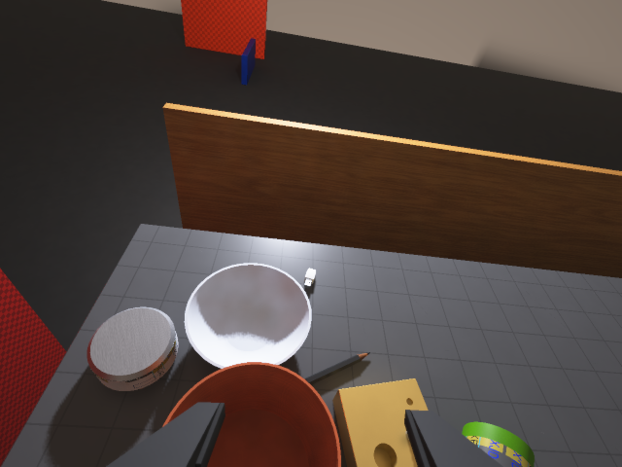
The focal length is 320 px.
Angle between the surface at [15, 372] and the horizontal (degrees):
90 degrees
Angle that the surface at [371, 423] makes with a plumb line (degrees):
90 degrees
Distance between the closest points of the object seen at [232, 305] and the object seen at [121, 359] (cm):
1.6 cm
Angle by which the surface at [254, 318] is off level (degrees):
0 degrees
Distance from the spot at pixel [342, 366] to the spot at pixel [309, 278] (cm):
13.3 cm
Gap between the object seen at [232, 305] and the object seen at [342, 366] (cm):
2.9 cm
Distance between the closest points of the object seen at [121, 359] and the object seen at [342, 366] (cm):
13.0 cm
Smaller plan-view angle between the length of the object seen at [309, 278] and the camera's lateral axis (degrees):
76 degrees
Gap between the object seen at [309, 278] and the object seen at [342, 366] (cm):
11.3 cm
